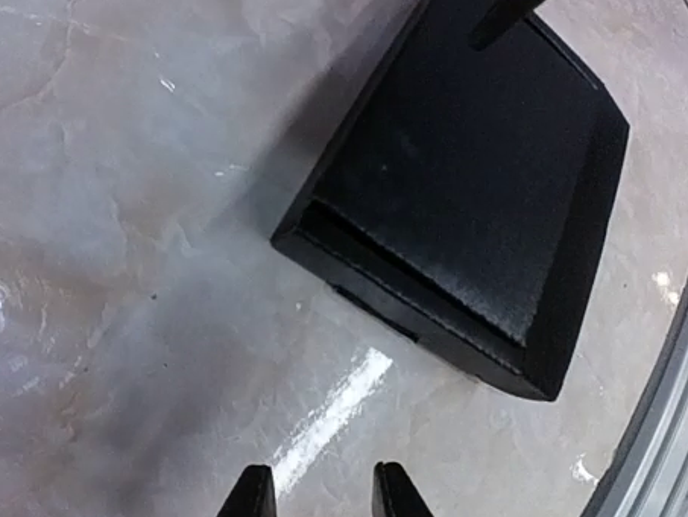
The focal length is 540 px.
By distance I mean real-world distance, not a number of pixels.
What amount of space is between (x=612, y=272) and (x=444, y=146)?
4.91 inches

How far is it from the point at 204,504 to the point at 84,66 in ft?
0.426

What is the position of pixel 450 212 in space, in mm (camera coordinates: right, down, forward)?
(30, -13, 151)

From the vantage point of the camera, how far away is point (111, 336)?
0.434ft

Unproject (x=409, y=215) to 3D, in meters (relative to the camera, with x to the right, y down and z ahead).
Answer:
(0.018, -0.012, 0.145)

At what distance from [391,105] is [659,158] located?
0.198 meters

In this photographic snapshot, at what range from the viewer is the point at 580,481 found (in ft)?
0.662

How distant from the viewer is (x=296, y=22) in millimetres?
170

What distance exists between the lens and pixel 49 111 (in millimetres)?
131

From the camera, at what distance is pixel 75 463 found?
123mm

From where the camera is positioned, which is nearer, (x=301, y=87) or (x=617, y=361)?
(x=301, y=87)

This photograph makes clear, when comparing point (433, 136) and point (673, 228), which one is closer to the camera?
point (433, 136)

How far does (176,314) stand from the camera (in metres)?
0.141

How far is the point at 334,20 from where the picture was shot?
177 millimetres

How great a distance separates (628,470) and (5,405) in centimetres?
25.0

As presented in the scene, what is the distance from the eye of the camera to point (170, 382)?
0.452ft

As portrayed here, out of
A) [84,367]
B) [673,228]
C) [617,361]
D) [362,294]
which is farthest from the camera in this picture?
[673,228]

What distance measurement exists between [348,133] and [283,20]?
0.184 ft

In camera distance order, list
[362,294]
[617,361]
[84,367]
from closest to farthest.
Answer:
[84,367] → [362,294] → [617,361]

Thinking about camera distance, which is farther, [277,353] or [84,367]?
[277,353]

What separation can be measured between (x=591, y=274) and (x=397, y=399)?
0.080 metres

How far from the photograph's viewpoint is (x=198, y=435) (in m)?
0.139

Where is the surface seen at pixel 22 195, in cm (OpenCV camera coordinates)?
(-8.6, -1.6, 12.5)
